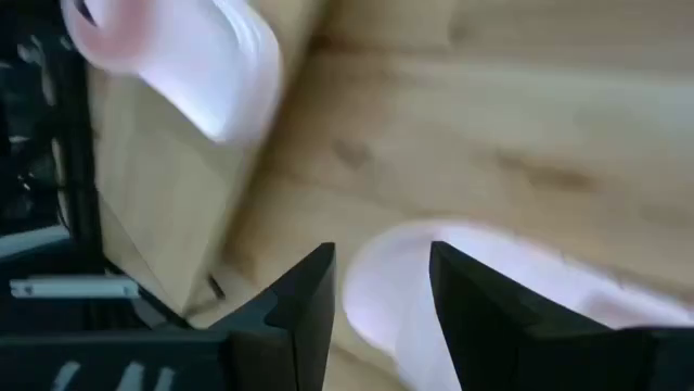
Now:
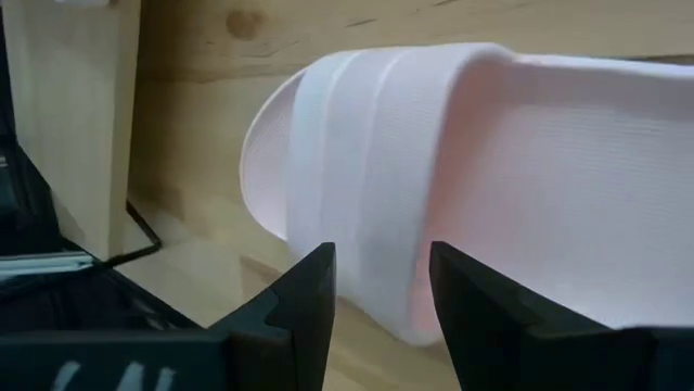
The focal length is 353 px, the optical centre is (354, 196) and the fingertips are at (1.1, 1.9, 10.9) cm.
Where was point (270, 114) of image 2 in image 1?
[377, 247]
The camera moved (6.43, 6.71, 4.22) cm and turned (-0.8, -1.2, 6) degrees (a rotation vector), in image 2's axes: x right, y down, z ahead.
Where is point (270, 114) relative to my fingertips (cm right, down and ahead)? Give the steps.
Match in image 1: (377, 247)
Lens distortion: small
Without the rotation = (377, 247) rotated by (0.8, 1.2, -6) degrees = (389, 239)
Parallax in y = 239 − 114 = 125 px
Pixels from centre = 239 − 196 = 43 px
Depth = (focal length × move down − pixels from centre × move ahead) ÷ parallax = (353 × 6.71 − 43 × 4.22) ÷ 125 = (2368.63 − 181.46) ÷ 125 = 2187.17 ÷ 125 = 17.5 cm
Right of the camera = (x − centre x) × depth ÷ focal length = (270 − 354) × 17.5 ÷ 353 = -4.2 cm
Down from the camera = (y − centre y) × depth ÷ focal length = (114 − 196) × 17.5 ÷ 353 = -4.1 cm
From the fingertips = (right, down, depth) − fingertips = (-4.2, -4.1, 17.5) − (1.1, 1.9, 10.9) = (-5.3, -6.0, 6.6) cm
Between the fingers? no
